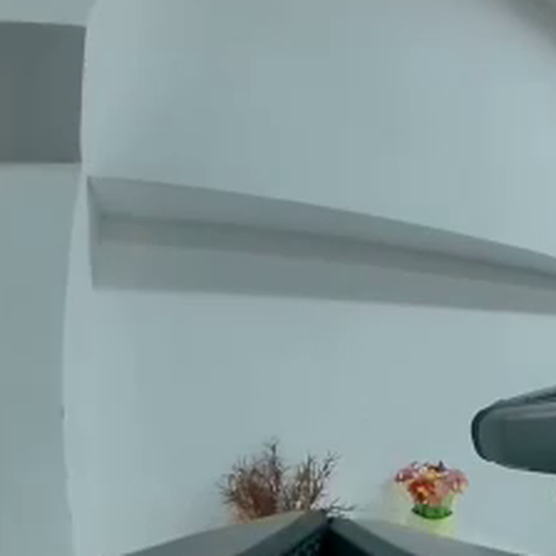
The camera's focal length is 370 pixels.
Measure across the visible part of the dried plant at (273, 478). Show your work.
Physical size ≈ 21.9 cm
Opposite edges: (221, 483), (332, 474)
Apparent size = √((332 - 221)² + (483 - 474)²) = 111 px
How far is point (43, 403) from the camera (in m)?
0.421
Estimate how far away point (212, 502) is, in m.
0.665
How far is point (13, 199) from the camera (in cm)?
42.8
